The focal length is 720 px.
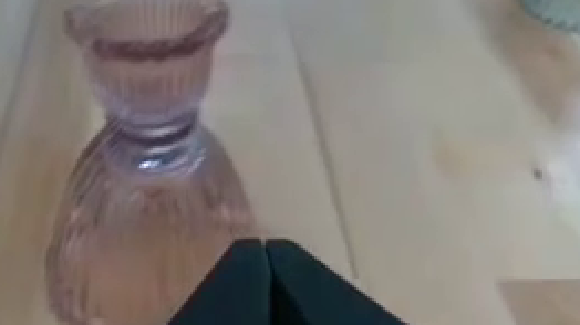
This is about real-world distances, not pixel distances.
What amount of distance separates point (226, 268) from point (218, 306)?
13mm

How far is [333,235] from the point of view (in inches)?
9.54

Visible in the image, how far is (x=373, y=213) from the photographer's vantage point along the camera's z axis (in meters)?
0.253

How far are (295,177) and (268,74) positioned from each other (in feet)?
0.228

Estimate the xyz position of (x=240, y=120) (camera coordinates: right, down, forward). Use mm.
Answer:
(-21, -17, 288)

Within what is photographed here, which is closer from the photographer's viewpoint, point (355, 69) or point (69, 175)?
point (69, 175)

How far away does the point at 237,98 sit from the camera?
0.987 ft

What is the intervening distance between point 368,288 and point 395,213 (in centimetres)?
3.7

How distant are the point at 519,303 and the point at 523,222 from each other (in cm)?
3.8

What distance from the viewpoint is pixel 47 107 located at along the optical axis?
0.937ft

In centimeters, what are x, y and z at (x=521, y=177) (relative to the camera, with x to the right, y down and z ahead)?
(8.3, 0.6, 27.5)

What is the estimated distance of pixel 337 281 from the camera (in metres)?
0.091

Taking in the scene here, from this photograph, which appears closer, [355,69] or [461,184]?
[461,184]

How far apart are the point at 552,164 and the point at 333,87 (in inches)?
3.59

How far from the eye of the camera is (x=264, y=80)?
1.022ft

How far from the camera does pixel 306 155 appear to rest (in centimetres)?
27.4

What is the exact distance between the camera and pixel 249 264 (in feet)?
0.314

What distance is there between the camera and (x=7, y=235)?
0.229 m

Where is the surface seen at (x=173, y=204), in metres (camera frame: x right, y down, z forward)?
(-0.031, 0.011, 0.188)

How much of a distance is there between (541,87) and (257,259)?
255 millimetres
